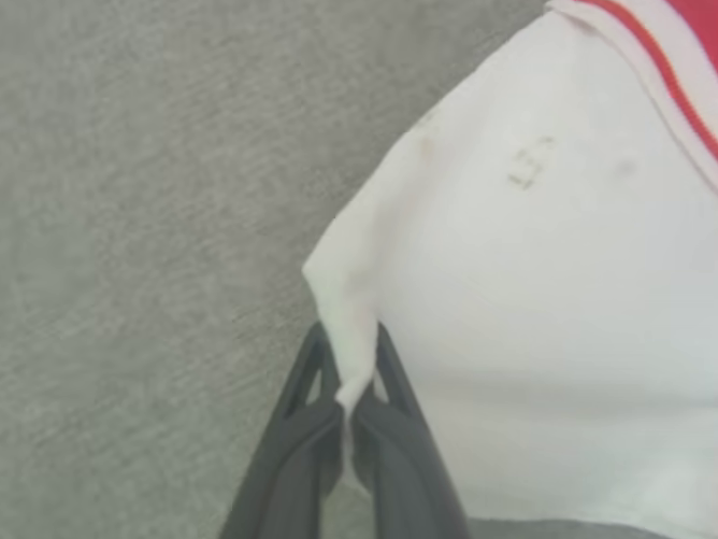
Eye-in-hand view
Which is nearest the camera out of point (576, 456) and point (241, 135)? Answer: Checking point (576, 456) against point (241, 135), the one with less depth is point (576, 456).
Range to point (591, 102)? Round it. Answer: Seen from the camera, point (591, 102) lies at a depth of 5 in.
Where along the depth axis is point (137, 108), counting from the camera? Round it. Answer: In this image, the depth of point (137, 108) is roughly 6 in.
